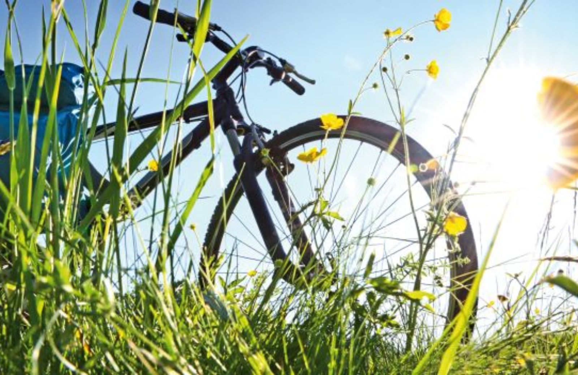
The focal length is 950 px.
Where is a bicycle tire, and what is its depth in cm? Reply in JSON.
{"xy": [382, 144], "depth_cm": 214.6}
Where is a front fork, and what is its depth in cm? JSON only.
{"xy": [262, 208], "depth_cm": 220.0}
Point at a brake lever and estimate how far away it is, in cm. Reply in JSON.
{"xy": [294, 72], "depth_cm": 269.2}
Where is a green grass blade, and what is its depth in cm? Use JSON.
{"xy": [156, 137], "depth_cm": 120.2}
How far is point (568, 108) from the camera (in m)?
1.191
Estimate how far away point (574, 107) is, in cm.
119.1
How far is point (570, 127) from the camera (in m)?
1.212
